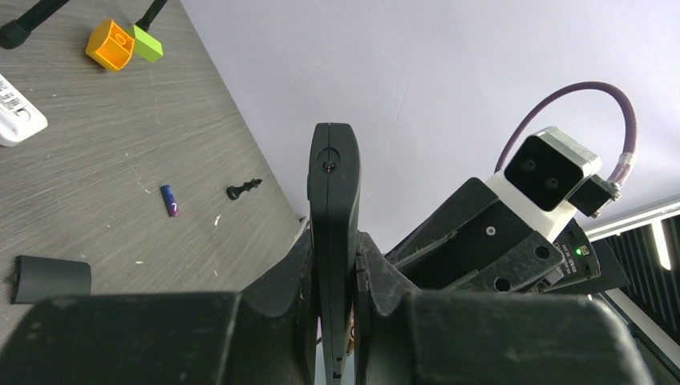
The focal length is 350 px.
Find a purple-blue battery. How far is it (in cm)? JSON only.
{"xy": [166, 190], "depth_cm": 45.6}
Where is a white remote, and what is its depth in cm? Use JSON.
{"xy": [22, 119], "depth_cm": 30.0}
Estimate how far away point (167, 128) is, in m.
0.516
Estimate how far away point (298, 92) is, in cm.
77.2
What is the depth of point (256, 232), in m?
0.640
